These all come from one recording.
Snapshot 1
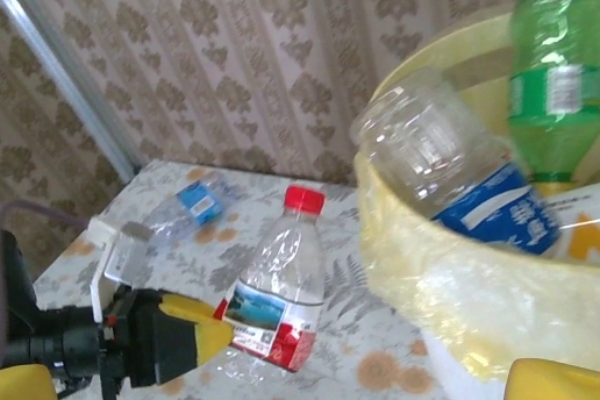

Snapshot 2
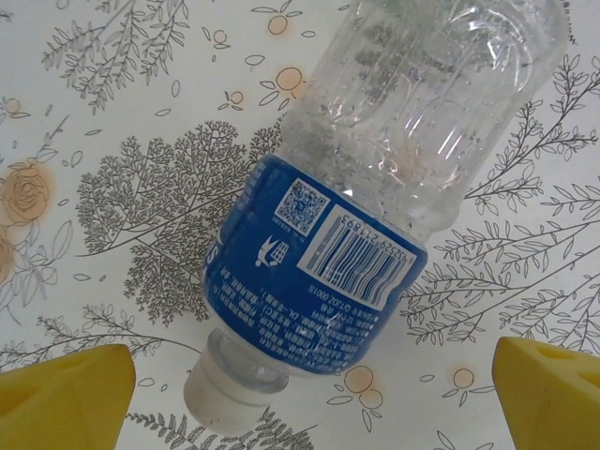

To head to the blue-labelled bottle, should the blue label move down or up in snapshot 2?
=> up
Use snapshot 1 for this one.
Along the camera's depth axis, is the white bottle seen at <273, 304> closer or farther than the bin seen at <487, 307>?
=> farther
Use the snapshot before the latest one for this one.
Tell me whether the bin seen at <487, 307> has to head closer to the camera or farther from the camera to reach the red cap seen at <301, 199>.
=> farther
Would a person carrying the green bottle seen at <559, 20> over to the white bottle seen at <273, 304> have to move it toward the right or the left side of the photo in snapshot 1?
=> left
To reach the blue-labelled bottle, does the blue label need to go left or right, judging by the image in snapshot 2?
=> right
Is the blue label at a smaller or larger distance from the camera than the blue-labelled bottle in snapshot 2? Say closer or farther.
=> closer
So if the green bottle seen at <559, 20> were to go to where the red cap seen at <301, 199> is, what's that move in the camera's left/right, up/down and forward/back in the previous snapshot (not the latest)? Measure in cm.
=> left 17.5 / down 12.2 / forward 5.1
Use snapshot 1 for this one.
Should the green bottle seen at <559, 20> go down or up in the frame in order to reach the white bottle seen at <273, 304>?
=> down
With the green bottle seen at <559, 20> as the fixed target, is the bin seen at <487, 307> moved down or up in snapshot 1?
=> up
